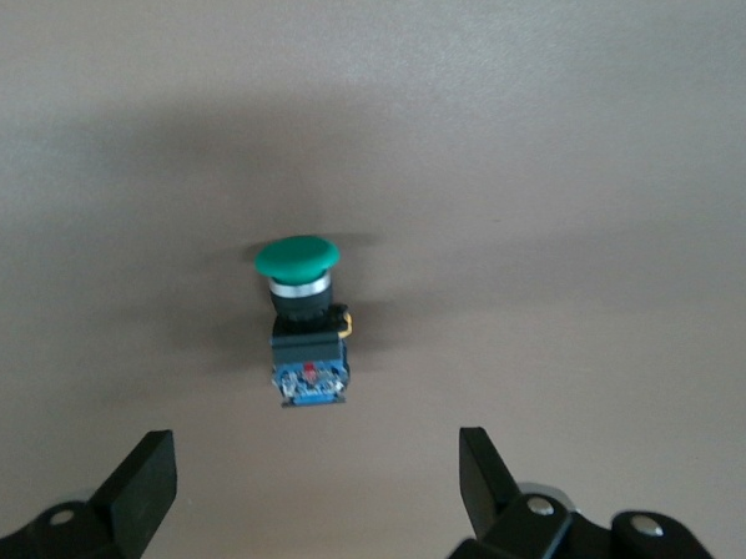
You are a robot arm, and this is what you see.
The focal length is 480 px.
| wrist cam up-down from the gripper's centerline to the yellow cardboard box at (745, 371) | Can't see any yellow cardboard box. |
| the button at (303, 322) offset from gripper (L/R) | 0.010 m to the left. |
